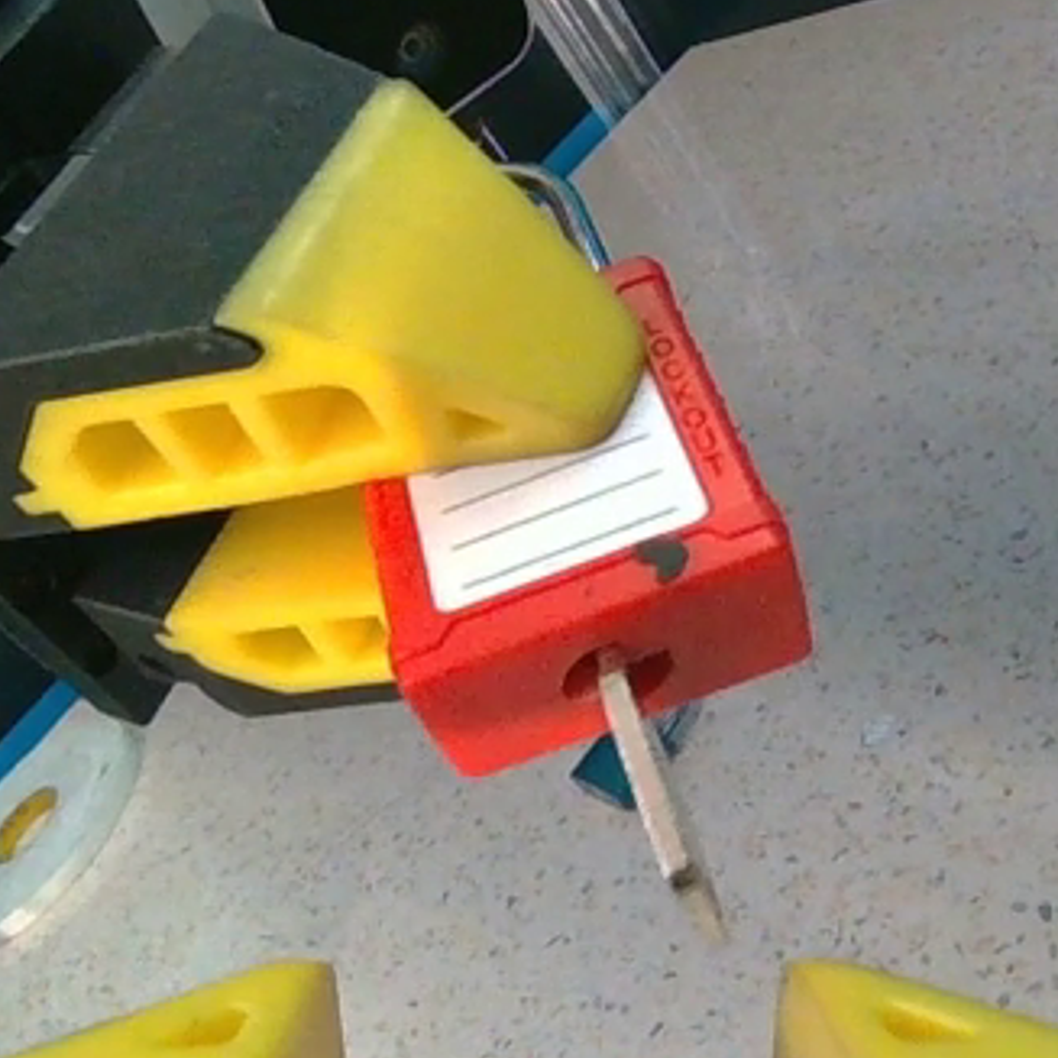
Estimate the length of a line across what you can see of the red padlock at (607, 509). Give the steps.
Actual span ≈ 3.7 cm
Edge pixels: (389, 615), (739, 447)
Apparent span = √((739 − 389)² + (615 − 447)²) = 388 px
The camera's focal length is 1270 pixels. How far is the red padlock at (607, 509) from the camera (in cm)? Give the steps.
Depth = focal length × actual span / apparent span = 1270 × 3.7 / 388 = 12.1 cm
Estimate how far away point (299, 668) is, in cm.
16.1
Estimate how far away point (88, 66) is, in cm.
15.4
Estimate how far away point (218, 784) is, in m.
0.522
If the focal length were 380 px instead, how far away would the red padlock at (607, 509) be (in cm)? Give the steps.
Depth = focal length × actual span / apparent span = 380 × 3.7 / 388 = 3.6 cm
